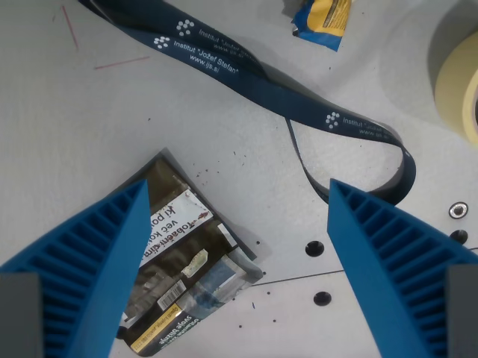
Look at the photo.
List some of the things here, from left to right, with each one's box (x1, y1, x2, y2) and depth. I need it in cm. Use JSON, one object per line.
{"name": "dark blue lanyard", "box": [80, 0, 416, 204], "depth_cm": 33.4}
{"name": "blue yellow snack wrapper", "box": [293, 0, 351, 51], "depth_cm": 31.5}
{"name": "beige masking tape roll", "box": [435, 33, 478, 144], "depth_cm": 33.6}

